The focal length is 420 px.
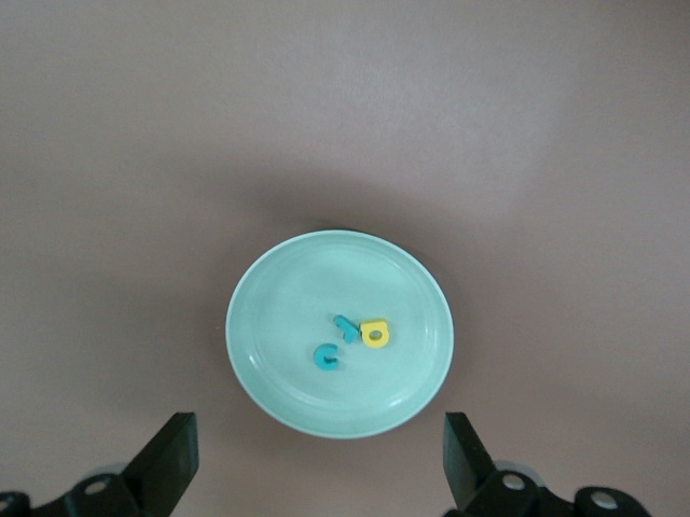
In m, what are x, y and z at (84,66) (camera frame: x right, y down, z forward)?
(-0.212, -0.158, 0.332)

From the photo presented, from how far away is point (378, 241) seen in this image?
33.8cm

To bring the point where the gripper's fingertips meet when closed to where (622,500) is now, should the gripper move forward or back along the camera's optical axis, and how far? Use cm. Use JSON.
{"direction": "back", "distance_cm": 7.1}

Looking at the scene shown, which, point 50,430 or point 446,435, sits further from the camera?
point 50,430

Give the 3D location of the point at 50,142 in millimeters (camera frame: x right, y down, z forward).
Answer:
(-252, -102, 350)

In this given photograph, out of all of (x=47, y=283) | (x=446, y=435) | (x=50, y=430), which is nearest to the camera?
(x=446, y=435)

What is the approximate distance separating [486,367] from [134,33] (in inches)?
16.17

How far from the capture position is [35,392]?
420 millimetres

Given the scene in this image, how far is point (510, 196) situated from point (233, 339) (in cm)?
26.6

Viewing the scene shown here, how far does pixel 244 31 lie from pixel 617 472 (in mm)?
530

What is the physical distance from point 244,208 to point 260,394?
0.169 m

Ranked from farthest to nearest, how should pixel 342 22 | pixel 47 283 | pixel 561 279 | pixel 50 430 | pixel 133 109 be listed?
pixel 50 430, pixel 47 283, pixel 561 279, pixel 133 109, pixel 342 22

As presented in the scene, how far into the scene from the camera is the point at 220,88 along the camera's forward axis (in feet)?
1.089

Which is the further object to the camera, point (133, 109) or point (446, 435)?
point (133, 109)

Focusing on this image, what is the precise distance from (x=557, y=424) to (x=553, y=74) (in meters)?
0.316

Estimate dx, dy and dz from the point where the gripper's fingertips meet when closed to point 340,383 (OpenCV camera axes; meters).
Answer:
(0.003, 0.051, 0.228)

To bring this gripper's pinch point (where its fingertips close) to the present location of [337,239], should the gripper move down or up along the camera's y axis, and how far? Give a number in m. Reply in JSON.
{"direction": "up", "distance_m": 0.082}

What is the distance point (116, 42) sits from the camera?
32.6cm

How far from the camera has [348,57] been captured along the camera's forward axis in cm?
32.1

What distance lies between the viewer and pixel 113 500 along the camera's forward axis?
9.8 cm

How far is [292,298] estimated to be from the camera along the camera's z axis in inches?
14.63

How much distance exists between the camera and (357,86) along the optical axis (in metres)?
0.327

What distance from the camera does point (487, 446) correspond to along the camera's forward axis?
0.412m

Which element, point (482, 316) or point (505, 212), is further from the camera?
point (482, 316)

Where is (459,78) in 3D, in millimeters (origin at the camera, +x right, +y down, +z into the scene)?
(86, -144, 322)

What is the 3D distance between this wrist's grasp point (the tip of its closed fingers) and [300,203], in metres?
0.223

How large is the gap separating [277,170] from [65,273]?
0.730 feet
